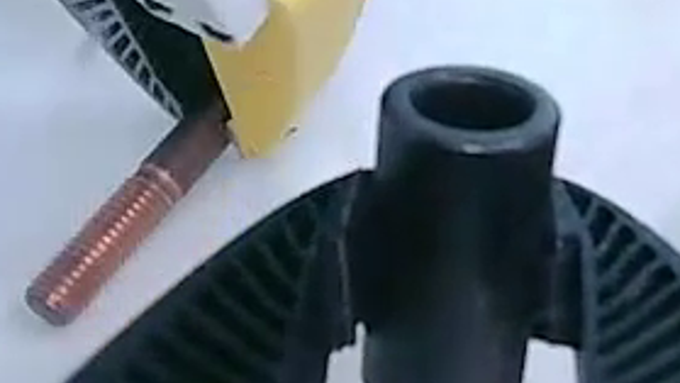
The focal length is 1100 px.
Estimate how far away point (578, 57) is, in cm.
26.7
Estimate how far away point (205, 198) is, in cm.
22.6
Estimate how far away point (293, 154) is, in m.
0.237
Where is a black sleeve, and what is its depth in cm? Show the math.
Position in the image: (461, 240)
Opposite edges: (346, 243), (553, 251)
Apparent span = √((553 − 346)² + (251 − 243)²) = 207 px
Real span ≈ 2.3 cm
Depth = focal length × real span ÷ apparent span = 1100 × 2.3 ÷ 207 = 12.2 cm
